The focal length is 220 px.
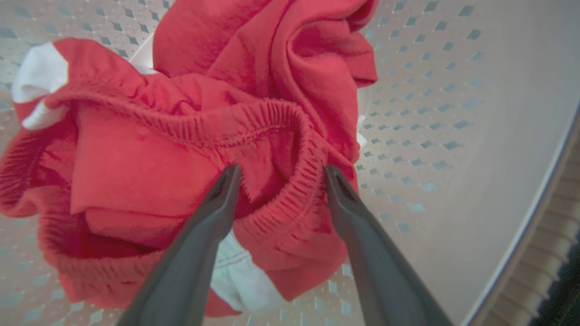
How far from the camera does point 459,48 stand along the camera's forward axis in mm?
116

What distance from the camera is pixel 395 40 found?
148 mm

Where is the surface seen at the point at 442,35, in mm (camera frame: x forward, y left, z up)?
(122, -87, 69)

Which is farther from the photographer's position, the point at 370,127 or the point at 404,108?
the point at 370,127

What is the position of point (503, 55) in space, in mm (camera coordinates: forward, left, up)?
(97, -99, 47)

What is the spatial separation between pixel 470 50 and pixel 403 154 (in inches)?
2.50

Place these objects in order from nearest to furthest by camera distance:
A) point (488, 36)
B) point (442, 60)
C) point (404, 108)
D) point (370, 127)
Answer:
point (488, 36) → point (442, 60) → point (404, 108) → point (370, 127)

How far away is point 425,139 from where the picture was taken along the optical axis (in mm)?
125

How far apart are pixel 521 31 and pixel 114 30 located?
0.754ft

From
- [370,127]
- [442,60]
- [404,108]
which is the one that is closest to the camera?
[442,60]

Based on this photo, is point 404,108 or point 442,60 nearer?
point 442,60

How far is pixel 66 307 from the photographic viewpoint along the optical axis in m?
0.113

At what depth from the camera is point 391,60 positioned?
0.513ft

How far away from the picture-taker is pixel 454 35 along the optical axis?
11.7 cm

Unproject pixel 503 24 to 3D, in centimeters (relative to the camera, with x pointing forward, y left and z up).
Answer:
(9.6, -9.9, 6.1)

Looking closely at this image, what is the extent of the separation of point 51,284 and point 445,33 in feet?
0.866

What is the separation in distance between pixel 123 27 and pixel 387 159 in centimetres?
20.2

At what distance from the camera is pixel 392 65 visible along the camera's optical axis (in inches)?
6.20

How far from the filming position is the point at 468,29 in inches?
4.33

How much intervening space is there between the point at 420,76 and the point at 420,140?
0.043m

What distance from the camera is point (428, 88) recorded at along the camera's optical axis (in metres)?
0.133
